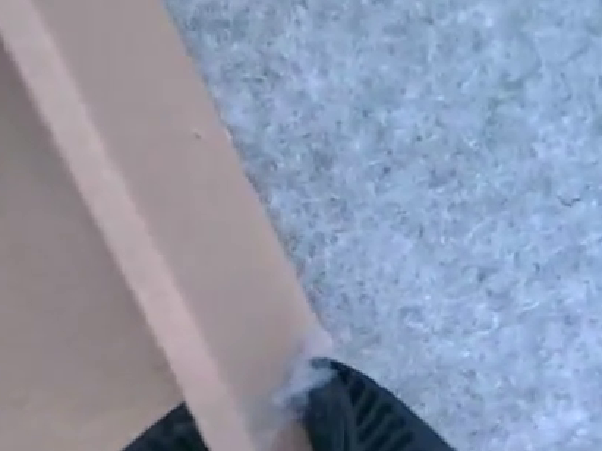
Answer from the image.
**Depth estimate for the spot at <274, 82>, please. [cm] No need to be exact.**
It's 16 cm away.

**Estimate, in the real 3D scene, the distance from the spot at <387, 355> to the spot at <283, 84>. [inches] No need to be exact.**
The distance is about 3 in.

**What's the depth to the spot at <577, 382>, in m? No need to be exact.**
The spot at <577, 382> sits about 0.15 m away.

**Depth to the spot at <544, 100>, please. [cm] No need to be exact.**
14 cm from the camera.

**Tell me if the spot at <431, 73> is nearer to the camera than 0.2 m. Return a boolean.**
true

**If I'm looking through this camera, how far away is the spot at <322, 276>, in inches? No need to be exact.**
Roughly 6 in.

